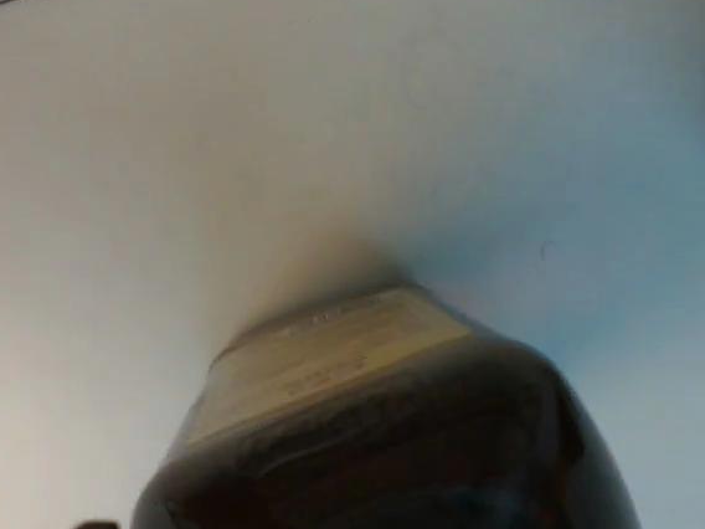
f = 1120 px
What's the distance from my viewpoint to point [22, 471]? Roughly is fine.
34 cm

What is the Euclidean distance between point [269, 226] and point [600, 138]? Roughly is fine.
11 cm

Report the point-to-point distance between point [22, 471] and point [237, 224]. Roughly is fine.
10 cm

